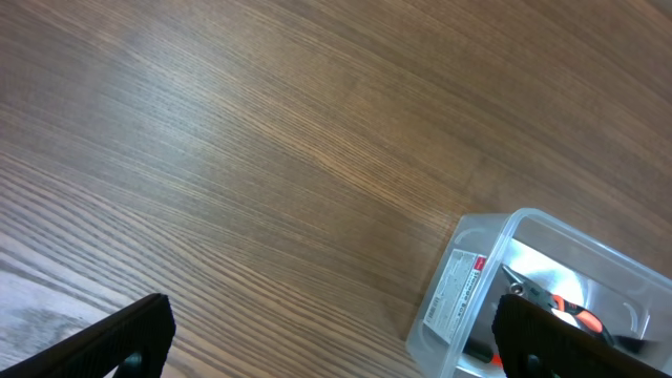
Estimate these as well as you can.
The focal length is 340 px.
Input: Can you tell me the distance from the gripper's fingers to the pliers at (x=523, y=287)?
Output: The pliers at (x=523, y=287) is 36.6 cm away.
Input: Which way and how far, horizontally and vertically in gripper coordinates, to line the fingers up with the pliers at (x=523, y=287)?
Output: Go 21.2 cm to the right and 19.5 cm down.
